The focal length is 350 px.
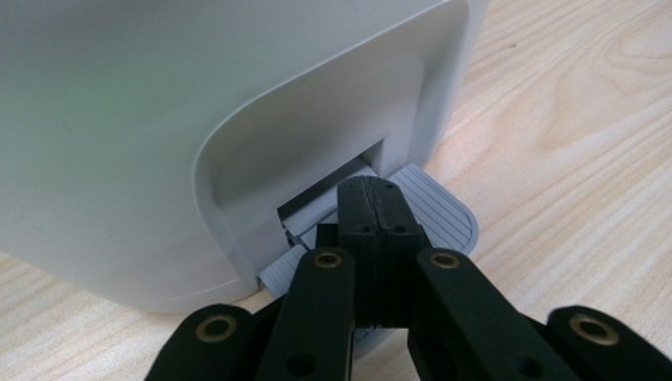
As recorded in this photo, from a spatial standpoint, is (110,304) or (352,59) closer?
(352,59)

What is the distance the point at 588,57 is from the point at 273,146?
0.627 ft

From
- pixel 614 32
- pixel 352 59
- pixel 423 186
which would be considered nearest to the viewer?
pixel 352 59

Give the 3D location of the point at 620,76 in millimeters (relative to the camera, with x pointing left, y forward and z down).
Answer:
(-140, 169, -56)

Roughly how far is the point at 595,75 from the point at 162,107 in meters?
0.202

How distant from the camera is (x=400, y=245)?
0.077 meters

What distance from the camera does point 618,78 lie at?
0.168 meters

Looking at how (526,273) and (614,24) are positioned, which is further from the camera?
(614,24)

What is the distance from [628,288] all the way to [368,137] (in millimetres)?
95

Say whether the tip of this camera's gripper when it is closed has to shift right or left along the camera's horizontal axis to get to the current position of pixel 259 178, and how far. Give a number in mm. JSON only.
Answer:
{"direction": "left", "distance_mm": 27}

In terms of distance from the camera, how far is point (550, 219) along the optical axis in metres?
0.124

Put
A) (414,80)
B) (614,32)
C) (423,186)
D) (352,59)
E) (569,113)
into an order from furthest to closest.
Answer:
(614,32)
(569,113)
(423,186)
(414,80)
(352,59)

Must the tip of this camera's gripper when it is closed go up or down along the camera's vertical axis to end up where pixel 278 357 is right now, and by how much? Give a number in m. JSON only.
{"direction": "down", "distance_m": 0.016}

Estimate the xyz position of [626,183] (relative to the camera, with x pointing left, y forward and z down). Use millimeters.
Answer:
(-112, 131, -3)

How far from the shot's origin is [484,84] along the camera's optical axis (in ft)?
0.562

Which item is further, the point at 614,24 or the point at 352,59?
the point at 614,24

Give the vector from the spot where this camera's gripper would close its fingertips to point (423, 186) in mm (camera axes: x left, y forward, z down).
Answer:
(-21, 8, -9)

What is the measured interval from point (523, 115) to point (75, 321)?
193 millimetres

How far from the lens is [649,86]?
6.42 inches

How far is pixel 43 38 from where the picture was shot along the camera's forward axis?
3.5 cm

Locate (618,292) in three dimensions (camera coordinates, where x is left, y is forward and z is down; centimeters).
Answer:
(-8.9, 10.7, 3.2)

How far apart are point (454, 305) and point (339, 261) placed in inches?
0.91

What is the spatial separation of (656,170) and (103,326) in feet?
0.685

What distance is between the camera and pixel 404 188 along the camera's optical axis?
12.3cm

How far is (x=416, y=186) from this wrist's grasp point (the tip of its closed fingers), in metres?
0.023

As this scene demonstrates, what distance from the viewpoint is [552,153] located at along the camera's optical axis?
0.142m

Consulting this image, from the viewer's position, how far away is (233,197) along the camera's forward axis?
0.076 m
